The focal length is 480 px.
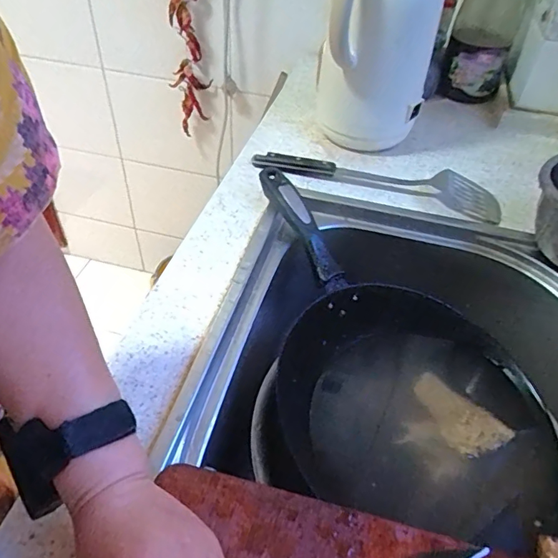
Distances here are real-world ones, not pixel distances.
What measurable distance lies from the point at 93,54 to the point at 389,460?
1.09 meters

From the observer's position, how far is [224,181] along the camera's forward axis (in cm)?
66.5

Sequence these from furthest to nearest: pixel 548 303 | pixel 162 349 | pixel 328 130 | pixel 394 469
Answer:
pixel 328 130 → pixel 548 303 → pixel 394 469 → pixel 162 349

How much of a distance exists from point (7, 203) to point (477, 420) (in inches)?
19.84

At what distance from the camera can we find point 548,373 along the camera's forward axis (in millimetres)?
585

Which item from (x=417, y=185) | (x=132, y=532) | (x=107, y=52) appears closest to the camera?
(x=132, y=532)

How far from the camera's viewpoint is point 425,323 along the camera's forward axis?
2.071ft

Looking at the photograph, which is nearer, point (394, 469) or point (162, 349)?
point (162, 349)

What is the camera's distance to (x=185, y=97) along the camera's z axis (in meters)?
1.09

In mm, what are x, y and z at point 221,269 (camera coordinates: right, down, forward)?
(-65, -10, 550)

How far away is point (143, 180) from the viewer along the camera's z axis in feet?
4.43

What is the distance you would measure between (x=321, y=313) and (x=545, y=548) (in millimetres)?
313

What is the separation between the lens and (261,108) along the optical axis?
1080mm

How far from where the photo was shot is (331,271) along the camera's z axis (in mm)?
579

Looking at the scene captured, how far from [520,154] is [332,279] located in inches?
17.57

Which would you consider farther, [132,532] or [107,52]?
[107,52]

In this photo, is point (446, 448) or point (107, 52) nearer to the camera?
point (446, 448)

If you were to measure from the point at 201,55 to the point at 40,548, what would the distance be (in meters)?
0.97

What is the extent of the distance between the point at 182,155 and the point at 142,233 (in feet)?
1.17

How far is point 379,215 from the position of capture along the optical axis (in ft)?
2.08

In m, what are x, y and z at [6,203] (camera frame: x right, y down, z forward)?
(-0.133, -0.037, 0.234)

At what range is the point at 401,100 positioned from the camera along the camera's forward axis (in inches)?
28.04

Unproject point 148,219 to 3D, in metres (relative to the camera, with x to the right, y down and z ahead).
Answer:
(-0.395, -0.180, 1.451)
